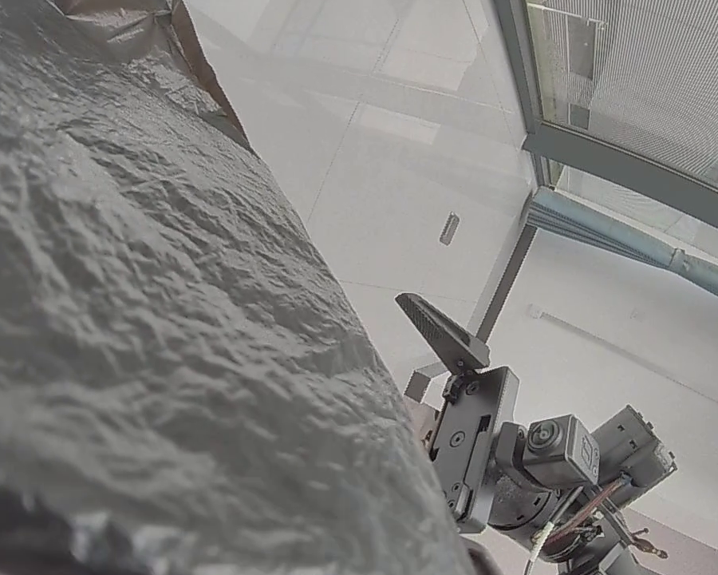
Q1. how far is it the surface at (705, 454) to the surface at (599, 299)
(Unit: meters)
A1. 1.305 m.

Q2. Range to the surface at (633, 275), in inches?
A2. 94.3 in.

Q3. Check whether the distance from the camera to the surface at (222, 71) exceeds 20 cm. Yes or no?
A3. Yes.

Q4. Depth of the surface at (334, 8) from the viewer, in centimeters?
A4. 63.8 cm.

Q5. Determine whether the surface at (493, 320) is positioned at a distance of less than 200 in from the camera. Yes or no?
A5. Yes.

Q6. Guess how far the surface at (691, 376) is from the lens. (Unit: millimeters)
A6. 2123 mm.

